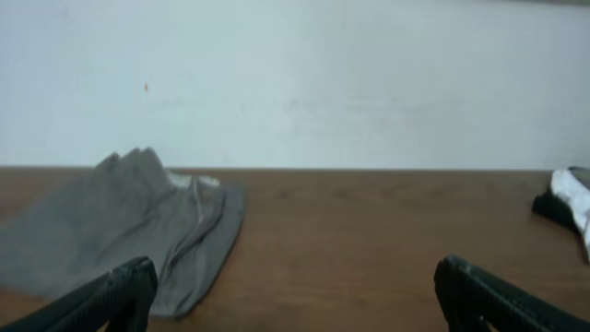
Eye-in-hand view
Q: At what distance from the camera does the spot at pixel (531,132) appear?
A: Around 69.1 cm
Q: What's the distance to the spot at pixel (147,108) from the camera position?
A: Around 57.3 cm
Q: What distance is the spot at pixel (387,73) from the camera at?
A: Around 59.3 cm
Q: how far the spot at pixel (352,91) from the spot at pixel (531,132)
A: Around 45.0 cm
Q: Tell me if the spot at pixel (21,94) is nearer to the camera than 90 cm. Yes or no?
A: Yes
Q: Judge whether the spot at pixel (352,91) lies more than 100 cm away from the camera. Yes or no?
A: No
